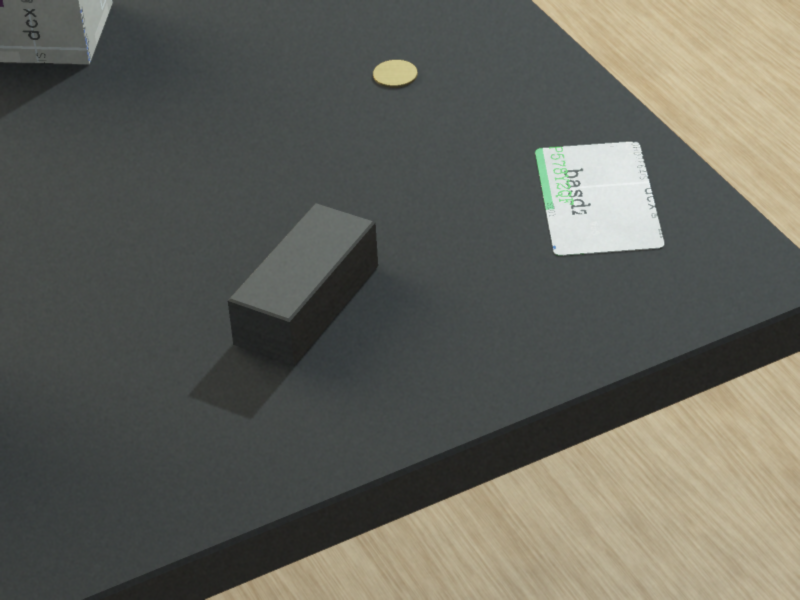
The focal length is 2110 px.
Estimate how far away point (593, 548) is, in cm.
190.2
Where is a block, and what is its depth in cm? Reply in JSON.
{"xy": [303, 284], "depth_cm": 97.1}
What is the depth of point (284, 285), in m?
0.97
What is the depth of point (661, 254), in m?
1.02
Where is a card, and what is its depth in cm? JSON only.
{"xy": [598, 199], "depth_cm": 105.5}
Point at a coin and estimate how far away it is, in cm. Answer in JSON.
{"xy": [395, 73], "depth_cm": 114.3}
